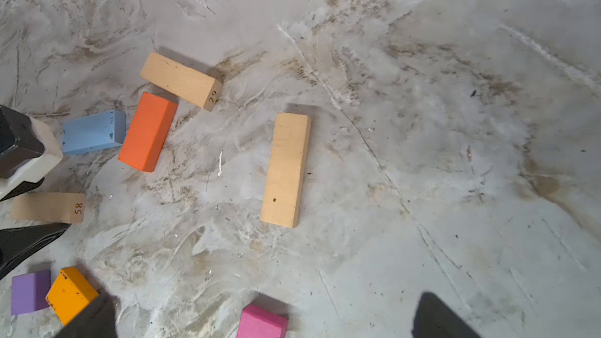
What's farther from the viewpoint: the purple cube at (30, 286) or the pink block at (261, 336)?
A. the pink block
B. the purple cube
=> B. the purple cube
